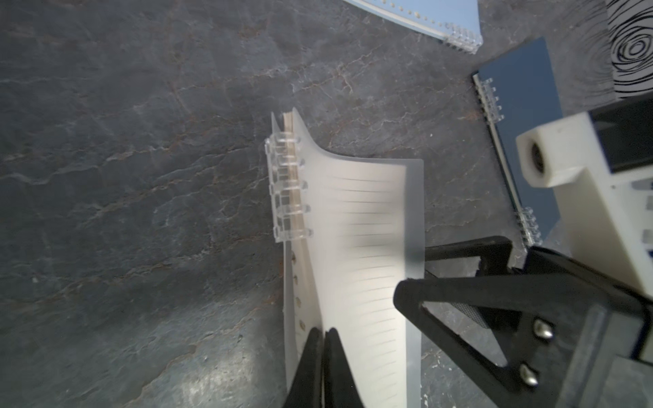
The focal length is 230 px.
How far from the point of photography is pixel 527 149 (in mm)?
136

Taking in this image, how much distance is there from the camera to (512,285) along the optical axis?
105mm

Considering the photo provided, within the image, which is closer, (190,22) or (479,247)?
(190,22)

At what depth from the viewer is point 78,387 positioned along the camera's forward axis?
0.365ft

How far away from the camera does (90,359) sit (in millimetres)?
114

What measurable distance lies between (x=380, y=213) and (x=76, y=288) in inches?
7.25

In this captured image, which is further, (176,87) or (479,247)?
(479,247)

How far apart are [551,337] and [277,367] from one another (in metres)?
0.145

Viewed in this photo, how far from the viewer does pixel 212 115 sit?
141 millimetres

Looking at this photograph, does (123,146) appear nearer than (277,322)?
Yes

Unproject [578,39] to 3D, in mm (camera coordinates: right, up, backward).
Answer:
(399, 245, -358)

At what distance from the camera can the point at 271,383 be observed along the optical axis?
0.149 metres

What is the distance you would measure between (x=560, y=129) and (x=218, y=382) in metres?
0.228

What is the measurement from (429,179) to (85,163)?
0.241 metres

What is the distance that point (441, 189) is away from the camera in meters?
0.220

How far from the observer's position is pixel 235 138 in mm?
146

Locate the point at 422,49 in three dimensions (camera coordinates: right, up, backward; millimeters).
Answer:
(93, 140, -217)

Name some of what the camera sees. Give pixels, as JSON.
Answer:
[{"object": "clear notebook", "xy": [356, 248]}]
